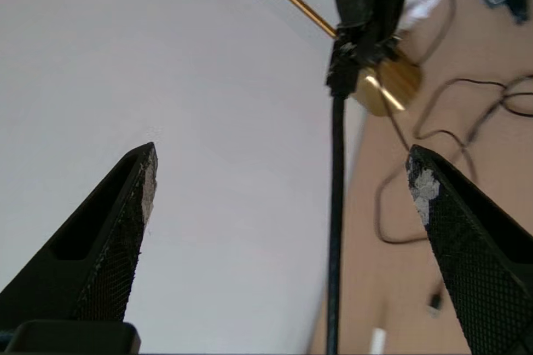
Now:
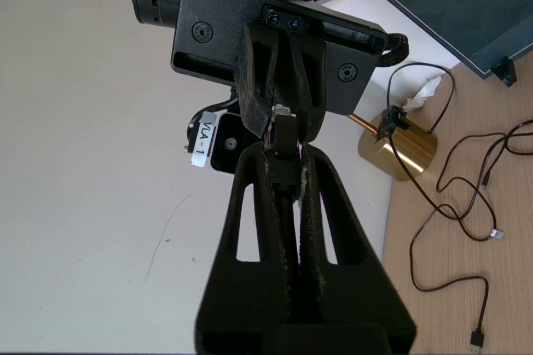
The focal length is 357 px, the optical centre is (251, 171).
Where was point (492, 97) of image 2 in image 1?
[496, 34]
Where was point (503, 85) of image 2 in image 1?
[513, 22]
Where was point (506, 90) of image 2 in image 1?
[514, 29]
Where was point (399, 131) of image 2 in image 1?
[387, 62]
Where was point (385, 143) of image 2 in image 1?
[369, 74]
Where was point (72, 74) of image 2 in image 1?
out of view
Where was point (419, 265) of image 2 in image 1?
[386, 214]
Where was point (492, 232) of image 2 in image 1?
hidden
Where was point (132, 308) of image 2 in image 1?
hidden
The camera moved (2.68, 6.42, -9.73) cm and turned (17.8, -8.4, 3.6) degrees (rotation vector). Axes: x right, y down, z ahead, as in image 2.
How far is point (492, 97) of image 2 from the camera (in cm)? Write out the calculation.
In image 1: (496, 34)
Lens distortion: small
Corrected for the turn = (496, 34) rotated by (-17.8, 8.4, -3.6) degrees = (552, 126)
Parallax in x = 552 − 492 = 60 px
Pixels from centre = 552 − 251 = 301 px
Depth = (focal length × move right − pixels from centre × move ahead) / parallax = (357 × 2.68 − 301 × (-9.73)) / 60 = (956.76 − (-2928.73)) / 60 = 3885.49 / 60 = 64.8 cm
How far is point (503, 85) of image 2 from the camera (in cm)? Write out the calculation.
In image 1: (513, 22)
Lens distortion: small
Corrected for the turn = (513, 22) rotated by (-17.8, 8.4, -3.6) degrees = (567, 113)
Parallax in x = 567 − 503 = 64 px
Pixels from centre = 567 − 251 = 316 px
Depth = (focal length × move right − pixels from centre × move ahead) / parallax = (357 × 2.68 − 316 × (-9.73)) / 64 = (956.76 − (-3074.68)) / 64 = 4031.44 / 64 = 63.0 cm
